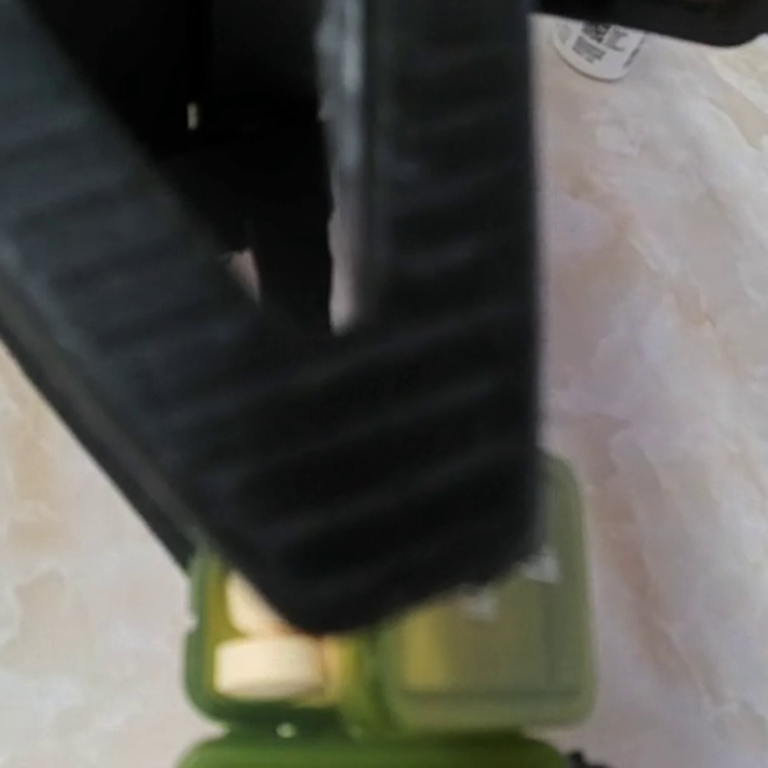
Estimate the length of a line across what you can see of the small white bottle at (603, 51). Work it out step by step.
Physical size ≈ 3.1 cm
Endpoints: (555, 48), (637, 54)
Size in pixels = √((637 − 555)² + (54 − 48)²) = 82 px
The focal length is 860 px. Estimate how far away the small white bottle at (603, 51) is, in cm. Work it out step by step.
Distance from the camera = focal length × physical size ÷ size in pixels = 860 × 3.1 ÷ 82 = 32.5 cm
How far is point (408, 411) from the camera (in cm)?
4.4
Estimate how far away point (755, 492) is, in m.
0.229
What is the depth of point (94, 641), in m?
0.165
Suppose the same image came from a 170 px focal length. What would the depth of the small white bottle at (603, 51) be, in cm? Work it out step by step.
Distance from the camera = focal length × physical size ÷ size in pixels = 170 × 3.1 ÷ 82 = 6.4 cm
